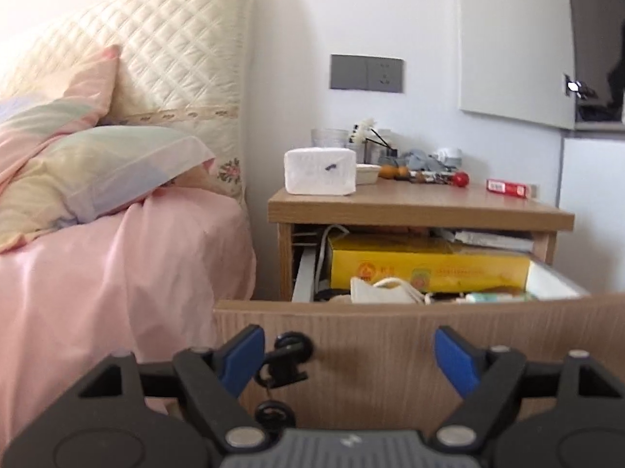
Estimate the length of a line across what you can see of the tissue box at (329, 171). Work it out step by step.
Physical size ≈ 9.0 cm
Opposite edges: (284, 171), (356, 171)
Apparent size = 356 − 284 = 72 px
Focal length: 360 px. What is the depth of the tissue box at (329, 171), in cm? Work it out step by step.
Distance from the camera = focal length × physical size ÷ apparent size = 360 × 9.0 ÷ 72 = 45.0 cm
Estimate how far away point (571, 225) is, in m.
0.43
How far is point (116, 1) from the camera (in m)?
0.57
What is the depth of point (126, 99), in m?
0.61
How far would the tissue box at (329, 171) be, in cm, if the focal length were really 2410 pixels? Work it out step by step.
Distance from the camera = focal length × physical size ÷ apparent size = 2410 × 9.0 ÷ 72 = 301.2 cm
